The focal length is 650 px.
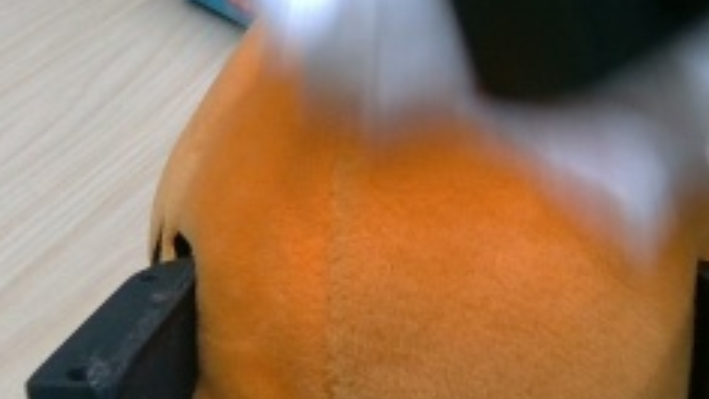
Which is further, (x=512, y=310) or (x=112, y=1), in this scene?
(x=112, y=1)

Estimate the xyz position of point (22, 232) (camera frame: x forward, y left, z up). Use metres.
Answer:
(0.256, 0.128, -0.013)

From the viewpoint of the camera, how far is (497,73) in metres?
0.07

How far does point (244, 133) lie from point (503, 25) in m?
0.04

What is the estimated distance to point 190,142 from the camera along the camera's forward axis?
97mm

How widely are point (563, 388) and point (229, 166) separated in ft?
0.17

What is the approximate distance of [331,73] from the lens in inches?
2.90

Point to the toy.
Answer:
[437, 343]

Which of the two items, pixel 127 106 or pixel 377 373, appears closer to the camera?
pixel 377 373

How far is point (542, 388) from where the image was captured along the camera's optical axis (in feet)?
0.24

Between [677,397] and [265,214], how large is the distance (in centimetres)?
5.9

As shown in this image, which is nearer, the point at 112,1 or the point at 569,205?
the point at 569,205

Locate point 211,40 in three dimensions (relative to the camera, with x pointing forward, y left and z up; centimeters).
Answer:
(35.3, 7.5, 8.3)

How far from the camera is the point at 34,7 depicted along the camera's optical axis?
410 mm

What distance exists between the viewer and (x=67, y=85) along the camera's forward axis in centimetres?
33.5

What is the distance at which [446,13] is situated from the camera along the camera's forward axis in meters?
0.07

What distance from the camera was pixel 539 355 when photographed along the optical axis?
0.238ft

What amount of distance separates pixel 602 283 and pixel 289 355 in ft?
0.12
